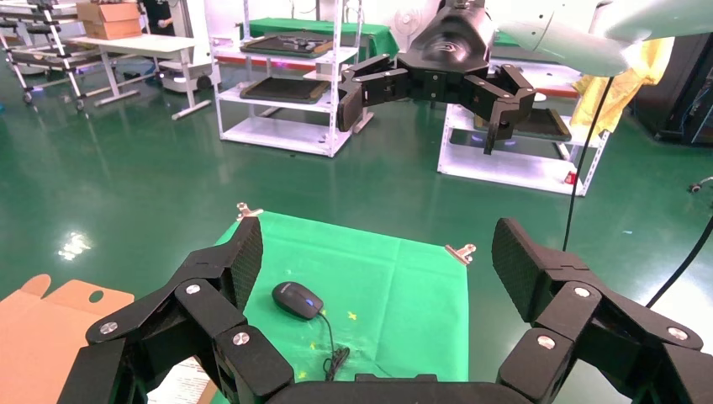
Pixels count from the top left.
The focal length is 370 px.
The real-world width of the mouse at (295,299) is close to 6 cm.
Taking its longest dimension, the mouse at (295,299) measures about 10 cm.
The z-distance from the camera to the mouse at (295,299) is 70 cm.
